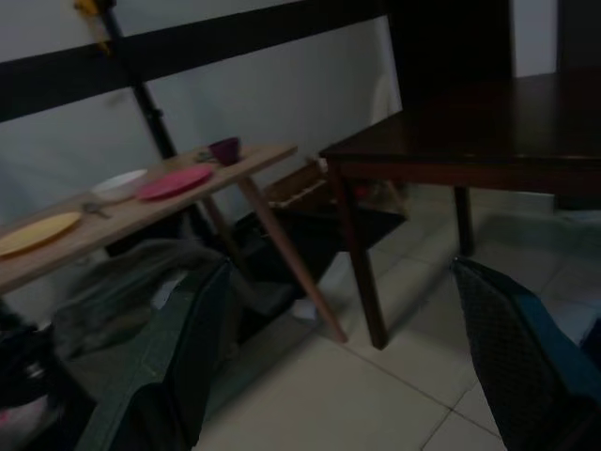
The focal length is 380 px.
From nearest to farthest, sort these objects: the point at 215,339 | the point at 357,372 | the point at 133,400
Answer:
the point at 133,400 < the point at 215,339 < the point at 357,372

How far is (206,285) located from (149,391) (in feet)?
0.095

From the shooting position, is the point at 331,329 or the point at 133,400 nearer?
the point at 133,400

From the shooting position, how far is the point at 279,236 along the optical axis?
3.439ft

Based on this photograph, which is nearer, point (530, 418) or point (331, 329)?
point (530, 418)

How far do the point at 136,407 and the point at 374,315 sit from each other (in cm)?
105.1

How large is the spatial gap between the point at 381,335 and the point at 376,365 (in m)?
0.084

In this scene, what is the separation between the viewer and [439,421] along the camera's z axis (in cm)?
87.9

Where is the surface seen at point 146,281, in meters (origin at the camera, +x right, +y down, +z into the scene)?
(-0.428, 0.172, 1.051)

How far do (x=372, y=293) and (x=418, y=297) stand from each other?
311mm

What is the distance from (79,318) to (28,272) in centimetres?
38.2

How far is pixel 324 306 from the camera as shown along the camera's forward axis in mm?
1125

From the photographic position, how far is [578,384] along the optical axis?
65 millimetres

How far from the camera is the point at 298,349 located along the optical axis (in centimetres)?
120.4

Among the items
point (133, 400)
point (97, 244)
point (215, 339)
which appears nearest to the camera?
point (133, 400)

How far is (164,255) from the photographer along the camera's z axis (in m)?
1.145

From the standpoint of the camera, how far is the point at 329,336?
3.991ft

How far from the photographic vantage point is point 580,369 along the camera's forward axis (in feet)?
0.220

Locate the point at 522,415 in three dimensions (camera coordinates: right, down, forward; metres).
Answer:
(0.044, 0.039, 0.076)

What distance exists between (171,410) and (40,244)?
2.973ft

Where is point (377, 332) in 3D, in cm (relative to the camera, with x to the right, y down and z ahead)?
(21.7, 32.1, 108.3)

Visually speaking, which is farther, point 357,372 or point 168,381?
point 357,372

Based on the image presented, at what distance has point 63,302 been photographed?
41.65 inches
